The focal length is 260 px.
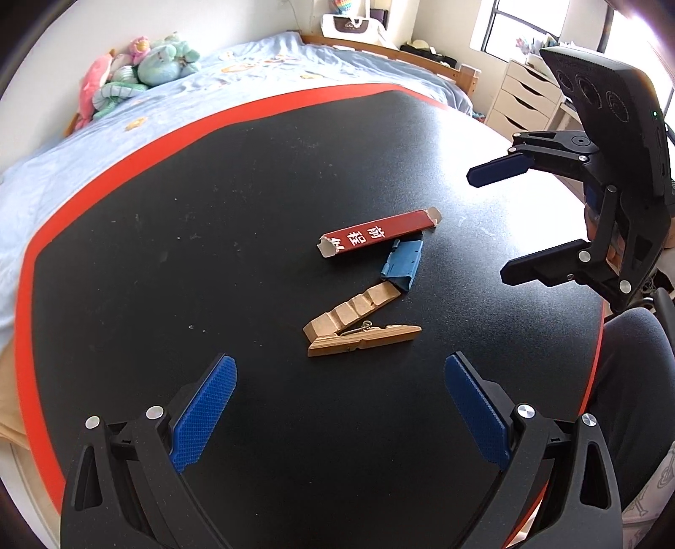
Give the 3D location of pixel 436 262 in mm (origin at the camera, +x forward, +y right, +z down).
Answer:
(171, 66, -17)

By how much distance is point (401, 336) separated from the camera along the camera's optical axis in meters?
0.132

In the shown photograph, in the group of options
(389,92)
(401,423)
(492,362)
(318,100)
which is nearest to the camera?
(401,423)

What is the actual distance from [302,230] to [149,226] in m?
0.128

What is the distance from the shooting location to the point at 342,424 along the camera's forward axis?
11.4cm

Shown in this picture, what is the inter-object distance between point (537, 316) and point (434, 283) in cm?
9.3

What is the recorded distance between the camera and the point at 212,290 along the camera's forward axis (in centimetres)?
14.3

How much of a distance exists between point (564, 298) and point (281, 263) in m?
0.241

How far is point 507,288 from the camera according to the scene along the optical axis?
167mm

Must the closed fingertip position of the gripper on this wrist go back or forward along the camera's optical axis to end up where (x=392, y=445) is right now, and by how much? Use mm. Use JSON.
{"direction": "back", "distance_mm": 21}

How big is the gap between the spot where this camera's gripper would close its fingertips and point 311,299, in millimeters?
36

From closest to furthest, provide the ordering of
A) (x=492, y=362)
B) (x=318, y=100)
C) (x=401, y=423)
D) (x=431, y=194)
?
(x=401, y=423)
(x=492, y=362)
(x=431, y=194)
(x=318, y=100)

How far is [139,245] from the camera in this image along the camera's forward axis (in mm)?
153

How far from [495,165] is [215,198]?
0.223 metres

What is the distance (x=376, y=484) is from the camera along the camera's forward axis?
3.87 inches

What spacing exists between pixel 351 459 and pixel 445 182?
0.241 metres

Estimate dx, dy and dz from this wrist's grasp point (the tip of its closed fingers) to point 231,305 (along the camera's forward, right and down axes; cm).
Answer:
(0.9, -6.3, -2.4)

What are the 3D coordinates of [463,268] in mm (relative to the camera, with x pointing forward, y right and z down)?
(172, 87, -13)

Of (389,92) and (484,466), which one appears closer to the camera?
(484,466)

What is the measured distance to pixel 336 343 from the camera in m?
0.123

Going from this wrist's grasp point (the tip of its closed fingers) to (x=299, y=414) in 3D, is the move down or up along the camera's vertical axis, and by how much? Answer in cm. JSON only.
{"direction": "down", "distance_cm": 2.7}

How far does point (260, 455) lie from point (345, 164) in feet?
0.757

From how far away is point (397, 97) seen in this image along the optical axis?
361 millimetres

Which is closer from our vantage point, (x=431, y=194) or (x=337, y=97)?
(x=431, y=194)

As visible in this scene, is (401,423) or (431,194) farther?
(431,194)

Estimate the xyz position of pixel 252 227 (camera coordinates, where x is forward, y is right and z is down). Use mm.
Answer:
(171, -62, -41)

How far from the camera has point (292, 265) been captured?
15.7 cm
